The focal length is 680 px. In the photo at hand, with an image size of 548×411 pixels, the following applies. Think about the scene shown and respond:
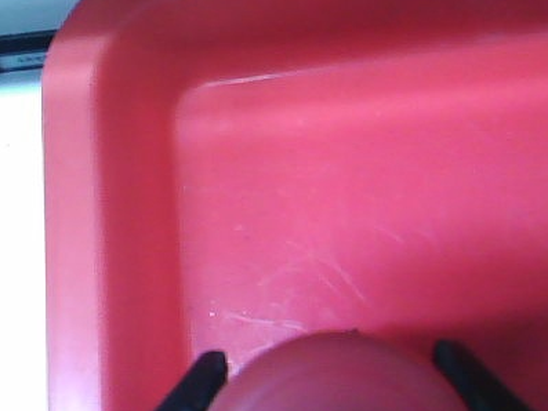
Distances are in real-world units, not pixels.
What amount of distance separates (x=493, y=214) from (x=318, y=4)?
0.071 m

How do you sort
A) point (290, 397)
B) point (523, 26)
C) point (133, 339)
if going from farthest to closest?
1. point (523, 26)
2. point (133, 339)
3. point (290, 397)

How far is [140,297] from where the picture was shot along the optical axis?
16.4 cm

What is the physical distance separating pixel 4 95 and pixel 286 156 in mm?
82

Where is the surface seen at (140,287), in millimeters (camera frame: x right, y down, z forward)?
(-32, 20, 165)

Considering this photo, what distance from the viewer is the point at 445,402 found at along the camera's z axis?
0.288 ft

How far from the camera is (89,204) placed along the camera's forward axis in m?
0.158

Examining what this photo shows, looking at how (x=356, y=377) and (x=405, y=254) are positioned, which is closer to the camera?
(x=356, y=377)

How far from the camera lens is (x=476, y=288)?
171 mm

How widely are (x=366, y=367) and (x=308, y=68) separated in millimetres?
114

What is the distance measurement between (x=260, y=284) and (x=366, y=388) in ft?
0.297

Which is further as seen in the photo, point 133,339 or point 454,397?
point 133,339

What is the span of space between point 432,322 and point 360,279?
21mm

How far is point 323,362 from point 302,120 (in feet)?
0.348

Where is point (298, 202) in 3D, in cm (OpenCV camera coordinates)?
(0.7, -0.1, 18.1)

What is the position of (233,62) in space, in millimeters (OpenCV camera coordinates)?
(-11, -39, 186)

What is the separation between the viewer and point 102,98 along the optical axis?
6.59 inches

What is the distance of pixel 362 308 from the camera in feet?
0.570

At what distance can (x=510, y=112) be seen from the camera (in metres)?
0.182

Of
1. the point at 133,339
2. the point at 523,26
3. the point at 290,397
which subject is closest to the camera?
the point at 290,397

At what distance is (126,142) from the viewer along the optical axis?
0.564 feet

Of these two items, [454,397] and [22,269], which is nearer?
[454,397]

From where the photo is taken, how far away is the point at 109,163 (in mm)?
165
